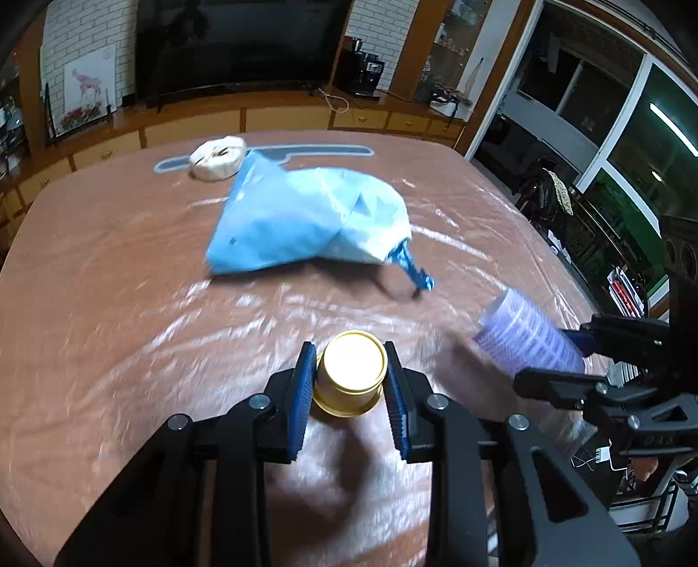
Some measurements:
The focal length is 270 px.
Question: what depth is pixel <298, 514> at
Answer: 94 mm.

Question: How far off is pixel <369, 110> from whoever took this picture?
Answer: About 1587 mm from the camera.

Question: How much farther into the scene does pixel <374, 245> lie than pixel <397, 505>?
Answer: by 54 mm

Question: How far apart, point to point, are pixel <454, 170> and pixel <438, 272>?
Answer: That's roughly 243 mm.

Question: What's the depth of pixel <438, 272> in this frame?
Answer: Maybe 219 mm.

